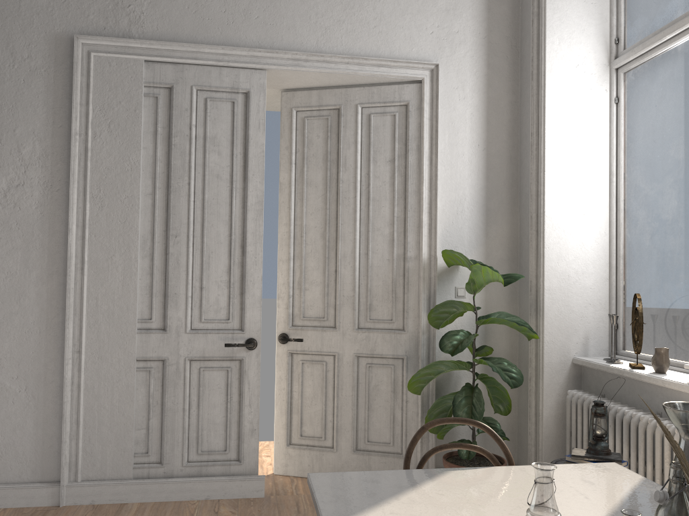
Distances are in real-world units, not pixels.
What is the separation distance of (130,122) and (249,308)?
4.66 feet

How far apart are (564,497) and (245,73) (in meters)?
3.22

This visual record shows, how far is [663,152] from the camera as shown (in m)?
3.51

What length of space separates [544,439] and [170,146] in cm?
306

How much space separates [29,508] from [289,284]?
214 cm

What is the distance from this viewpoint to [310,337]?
4.28 m

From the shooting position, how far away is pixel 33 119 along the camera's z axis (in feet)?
12.2

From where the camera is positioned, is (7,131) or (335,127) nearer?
(7,131)

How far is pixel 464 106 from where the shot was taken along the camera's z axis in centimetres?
419

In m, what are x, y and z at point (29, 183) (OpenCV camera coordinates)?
(-1.96, -0.49, 3.71)

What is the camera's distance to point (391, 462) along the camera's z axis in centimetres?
412

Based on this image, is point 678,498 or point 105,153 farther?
point 105,153

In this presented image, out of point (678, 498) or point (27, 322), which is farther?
point (27, 322)

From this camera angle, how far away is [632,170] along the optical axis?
3786 millimetres

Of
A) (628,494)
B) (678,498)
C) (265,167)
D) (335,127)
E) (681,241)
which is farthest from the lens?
(265,167)

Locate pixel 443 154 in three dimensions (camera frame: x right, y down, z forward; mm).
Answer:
(691, -759, 4152)

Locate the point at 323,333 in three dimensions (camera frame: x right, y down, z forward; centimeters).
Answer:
(-15, 50, 426)

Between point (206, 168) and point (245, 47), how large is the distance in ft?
2.79

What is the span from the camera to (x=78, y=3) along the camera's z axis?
3789 millimetres

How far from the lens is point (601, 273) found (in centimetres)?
392

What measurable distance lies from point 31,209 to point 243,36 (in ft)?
5.73

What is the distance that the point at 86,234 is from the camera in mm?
3747

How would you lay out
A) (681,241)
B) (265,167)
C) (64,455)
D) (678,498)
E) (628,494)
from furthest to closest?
(265,167) → (64,455) → (681,241) → (628,494) → (678,498)
